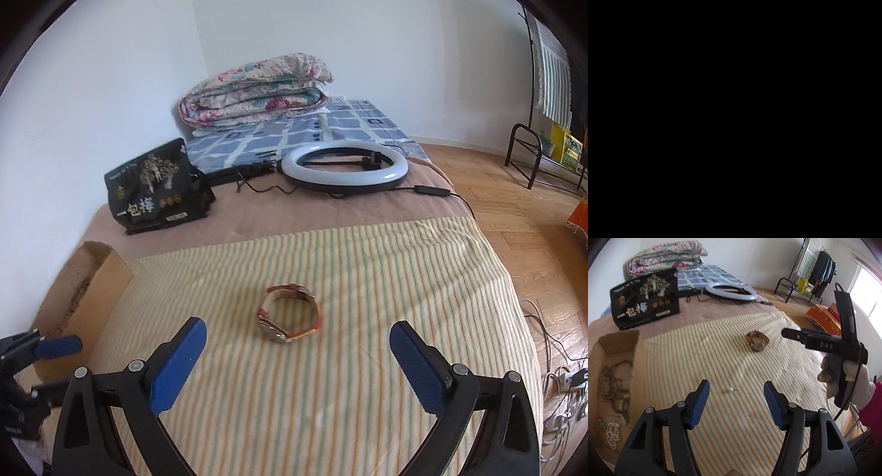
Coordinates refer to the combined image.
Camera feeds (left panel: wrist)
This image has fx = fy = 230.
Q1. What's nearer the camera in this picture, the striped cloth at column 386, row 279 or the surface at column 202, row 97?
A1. The striped cloth at column 386, row 279

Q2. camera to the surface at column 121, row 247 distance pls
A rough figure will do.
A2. 38 centimeters

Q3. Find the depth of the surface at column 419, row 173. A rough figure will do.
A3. 39 centimeters

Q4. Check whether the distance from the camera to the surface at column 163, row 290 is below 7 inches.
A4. No

